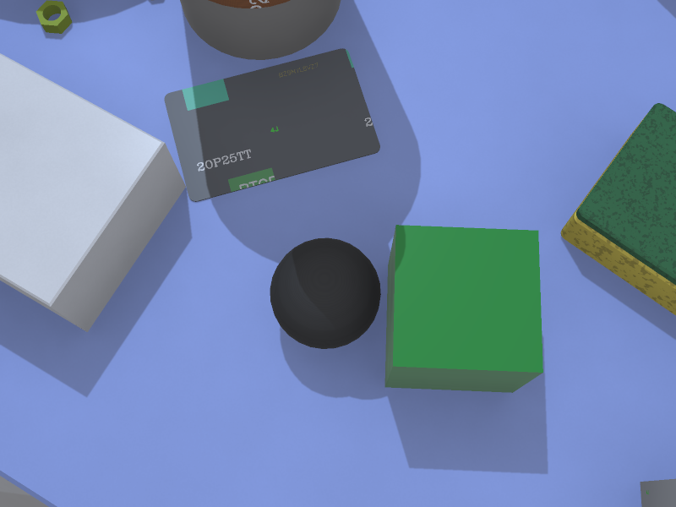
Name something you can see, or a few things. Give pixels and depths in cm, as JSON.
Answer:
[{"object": "ball", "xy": [325, 293], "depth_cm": 29.2}, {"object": "card", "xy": [270, 124], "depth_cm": 35.8}]

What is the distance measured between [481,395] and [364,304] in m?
0.065

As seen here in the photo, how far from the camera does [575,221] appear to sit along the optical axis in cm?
32.2

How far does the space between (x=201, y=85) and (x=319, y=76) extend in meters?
0.053

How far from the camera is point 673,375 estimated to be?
32.5cm

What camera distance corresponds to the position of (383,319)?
0.332 meters

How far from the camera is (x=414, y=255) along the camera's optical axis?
287 millimetres

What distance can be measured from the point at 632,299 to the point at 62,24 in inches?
10.96

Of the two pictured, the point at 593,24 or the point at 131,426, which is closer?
the point at 131,426

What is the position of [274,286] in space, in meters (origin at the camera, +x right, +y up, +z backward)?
(-0.024, -0.012, -0.305)

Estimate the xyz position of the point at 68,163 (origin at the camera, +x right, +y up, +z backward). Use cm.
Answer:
(-10.1, 3.4, -30.4)

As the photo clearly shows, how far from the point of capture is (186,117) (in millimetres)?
359

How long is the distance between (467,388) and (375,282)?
5.7cm

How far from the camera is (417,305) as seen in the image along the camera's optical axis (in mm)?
282

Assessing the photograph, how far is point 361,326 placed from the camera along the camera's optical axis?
0.302 m

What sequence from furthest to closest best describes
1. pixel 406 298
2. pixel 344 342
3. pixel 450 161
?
pixel 450 161 > pixel 344 342 > pixel 406 298

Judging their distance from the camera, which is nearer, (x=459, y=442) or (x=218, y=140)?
(x=459, y=442)

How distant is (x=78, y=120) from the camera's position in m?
0.309
